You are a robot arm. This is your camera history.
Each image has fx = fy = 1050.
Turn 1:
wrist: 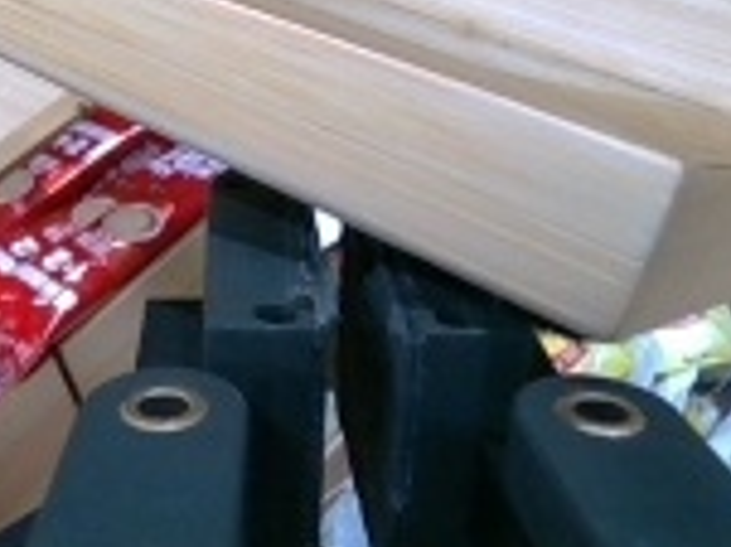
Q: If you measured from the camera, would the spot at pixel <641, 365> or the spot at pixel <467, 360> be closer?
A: The spot at pixel <467, 360>
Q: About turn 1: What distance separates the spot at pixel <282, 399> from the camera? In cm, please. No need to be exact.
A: 8cm
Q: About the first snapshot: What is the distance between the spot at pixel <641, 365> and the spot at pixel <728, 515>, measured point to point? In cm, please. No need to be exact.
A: 18cm
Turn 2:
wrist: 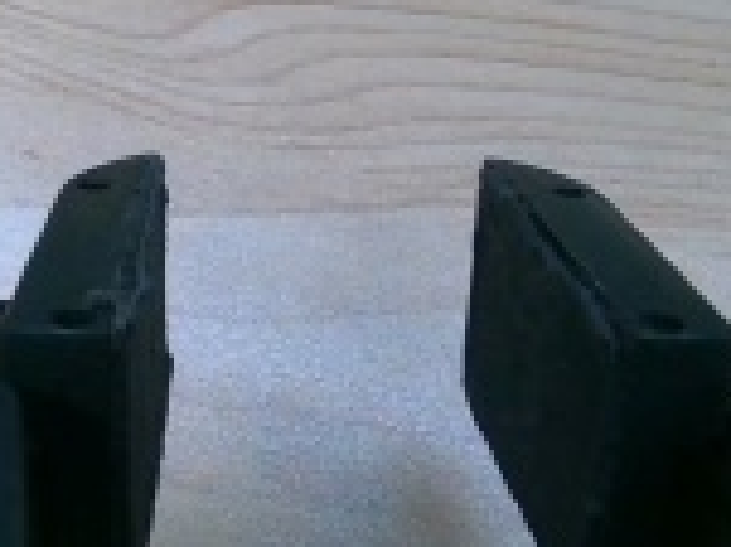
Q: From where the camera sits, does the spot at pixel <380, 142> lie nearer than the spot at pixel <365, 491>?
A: No
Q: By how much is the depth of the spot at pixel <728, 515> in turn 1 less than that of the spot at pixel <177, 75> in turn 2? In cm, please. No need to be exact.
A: 9cm
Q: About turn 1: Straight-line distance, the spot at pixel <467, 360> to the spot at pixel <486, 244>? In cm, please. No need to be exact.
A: 1cm
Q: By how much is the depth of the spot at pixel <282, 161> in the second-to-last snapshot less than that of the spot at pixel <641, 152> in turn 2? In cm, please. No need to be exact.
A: 7cm
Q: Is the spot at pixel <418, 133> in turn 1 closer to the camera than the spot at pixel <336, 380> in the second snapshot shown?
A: Yes
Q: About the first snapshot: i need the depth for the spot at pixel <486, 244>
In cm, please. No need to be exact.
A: 8cm
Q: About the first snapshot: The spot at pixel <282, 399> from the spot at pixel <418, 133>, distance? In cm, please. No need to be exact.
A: 2cm
